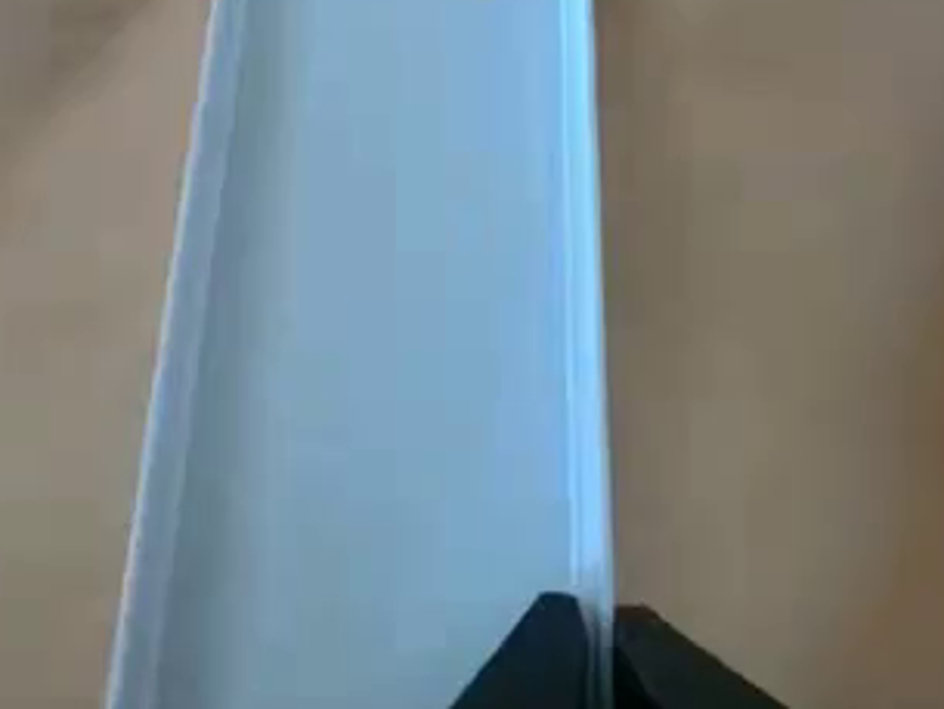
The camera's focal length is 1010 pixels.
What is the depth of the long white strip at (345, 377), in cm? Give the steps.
Physical size ≈ 6.1 cm
Edges: (162, 354), (601, 410)
Size in pixels = sqrt((601 - 162)^2 + (410 - 354)^2) = 443 px
Distance from the camera = focal length * physical size / size in pixels = 1010 * 6.1 / 443 = 13.9 cm
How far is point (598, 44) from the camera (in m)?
0.174
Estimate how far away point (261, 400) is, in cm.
13.7
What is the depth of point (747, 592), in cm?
14.5
